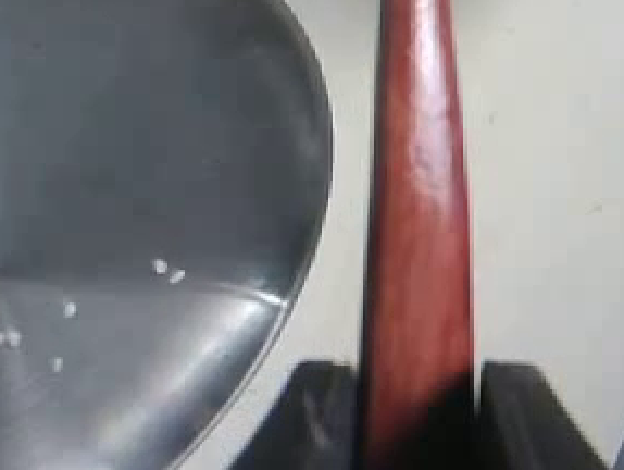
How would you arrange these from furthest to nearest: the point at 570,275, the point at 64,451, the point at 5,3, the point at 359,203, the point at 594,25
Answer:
the point at 570,275, the point at 594,25, the point at 359,203, the point at 64,451, the point at 5,3

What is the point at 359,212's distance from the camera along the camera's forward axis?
15.20 inches

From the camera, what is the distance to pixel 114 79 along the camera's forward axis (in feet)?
0.896

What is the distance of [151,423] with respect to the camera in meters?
0.347

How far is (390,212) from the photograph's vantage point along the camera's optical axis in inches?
4.37

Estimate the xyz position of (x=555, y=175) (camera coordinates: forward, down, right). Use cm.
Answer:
(48.1, -2.7, 11.1)

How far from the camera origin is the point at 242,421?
39.9 cm

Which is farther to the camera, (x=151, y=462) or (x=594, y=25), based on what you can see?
(x=594, y=25)

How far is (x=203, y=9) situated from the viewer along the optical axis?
0.273 metres

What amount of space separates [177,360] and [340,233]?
0.249 feet

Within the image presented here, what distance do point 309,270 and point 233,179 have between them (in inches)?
1.86

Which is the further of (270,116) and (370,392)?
(270,116)

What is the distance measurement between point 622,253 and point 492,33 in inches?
9.47

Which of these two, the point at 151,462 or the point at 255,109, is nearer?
the point at 255,109

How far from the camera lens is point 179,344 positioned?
342 millimetres

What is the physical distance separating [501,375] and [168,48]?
18.6cm

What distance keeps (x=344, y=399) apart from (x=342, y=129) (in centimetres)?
25.3

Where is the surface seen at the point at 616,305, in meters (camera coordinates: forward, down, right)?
(0.620, 0.042, 0.179)

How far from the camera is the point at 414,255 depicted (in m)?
0.109

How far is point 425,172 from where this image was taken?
0.110 m

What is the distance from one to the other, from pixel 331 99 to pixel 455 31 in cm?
6.0

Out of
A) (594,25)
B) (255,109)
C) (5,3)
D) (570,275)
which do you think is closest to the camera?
(5,3)

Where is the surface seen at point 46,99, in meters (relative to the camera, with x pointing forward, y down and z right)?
(0.264, -0.033, -0.063)
